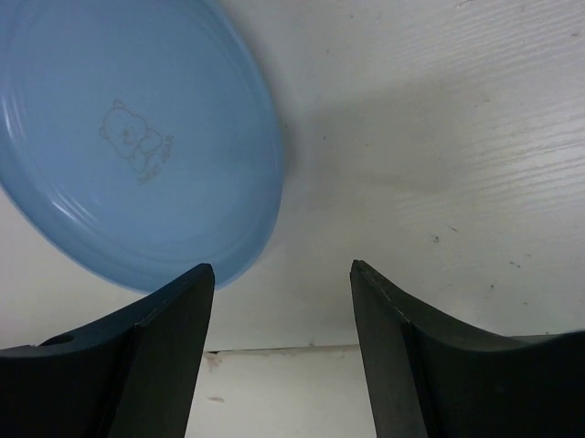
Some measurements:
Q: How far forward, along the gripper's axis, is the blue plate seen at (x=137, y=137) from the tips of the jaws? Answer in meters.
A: The blue plate seen at (x=137, y=137) is 0.093 meters ahead.
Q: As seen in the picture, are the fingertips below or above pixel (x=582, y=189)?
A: In the picture, the fingertips are below pixel (x=582, y=189).
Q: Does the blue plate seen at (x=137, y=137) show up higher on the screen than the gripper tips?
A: Yes.
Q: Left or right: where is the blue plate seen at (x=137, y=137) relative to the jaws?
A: I'm going with left.
